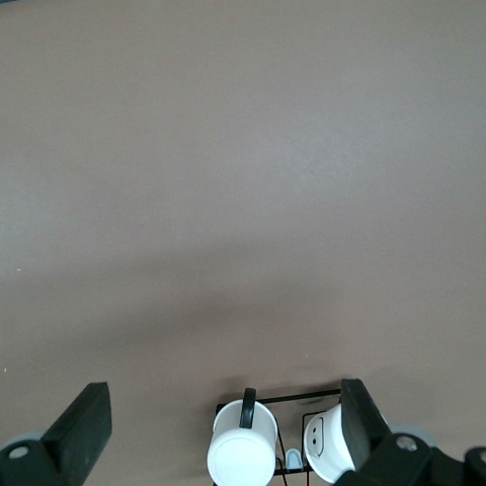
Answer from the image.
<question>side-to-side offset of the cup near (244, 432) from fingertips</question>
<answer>right: 0.3 cm</answer>
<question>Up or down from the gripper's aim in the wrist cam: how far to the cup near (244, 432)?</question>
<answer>down: 21.6 cm</answer>
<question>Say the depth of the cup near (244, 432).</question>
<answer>49.4 cm</answer>
